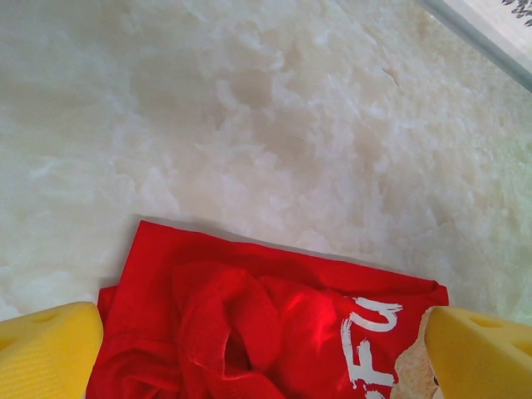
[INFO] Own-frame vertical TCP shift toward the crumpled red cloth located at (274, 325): Down
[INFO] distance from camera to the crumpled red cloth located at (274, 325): 22 cm
